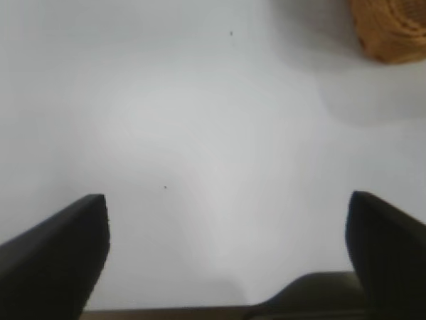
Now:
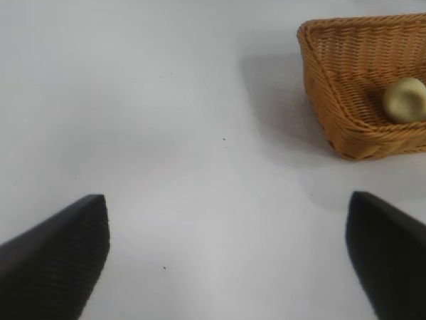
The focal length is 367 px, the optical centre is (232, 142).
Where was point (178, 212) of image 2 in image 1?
[179, 122]
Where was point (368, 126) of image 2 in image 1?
[418, 28]
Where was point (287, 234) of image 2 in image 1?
[300, 149]
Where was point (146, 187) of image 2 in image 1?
[142, 91]
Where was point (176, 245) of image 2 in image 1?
[177, 159]
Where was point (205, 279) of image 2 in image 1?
[210, 197]
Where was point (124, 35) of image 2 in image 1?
out of view
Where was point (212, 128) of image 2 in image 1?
[218, 16]
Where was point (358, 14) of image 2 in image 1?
out of view
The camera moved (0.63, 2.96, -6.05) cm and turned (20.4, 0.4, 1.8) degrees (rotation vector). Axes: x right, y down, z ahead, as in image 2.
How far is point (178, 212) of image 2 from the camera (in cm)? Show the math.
In image 1: (179, 122)
Lens distortion: small
With the camera's turn undone = (179, 122) rotated by (-20.4, -0.4, -1.8) degrees = (175, 258)
Parallax in y = 258 − 212 = 46 px
Pixels from centre = 258 − 142 = 116 px
Depth = (focal length × move down − pixels from centre × move ahead) ÷ parallax = (367 × 2.96 − 116 × (-6.05)) ÷ 46 = (1086.32 − (-701.8)) ÷ 46 = 1788.12 ÷ 46 = 38.9 cm
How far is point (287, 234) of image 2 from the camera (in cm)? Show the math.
In image 1: (300, 149)
Lens distortion: small
With the camera's turn undone = (300, 149) rotated by (-20.4, -0.4, -1.8) degrees = (305, 284)
Parallax in y = 284 − 234 = 50 px
Pixels from centre = 284 − 142 = 142 px
Depth = (focal length × move down − pixels from centre × move ahead) ÷ parallax = (367 × 2.96 − 142 × (-6.05)) ÷ 50 = (1086.32 − (-859.1)) ÷ 50 = 1945.42 ÷ 50 = 38.9 cm
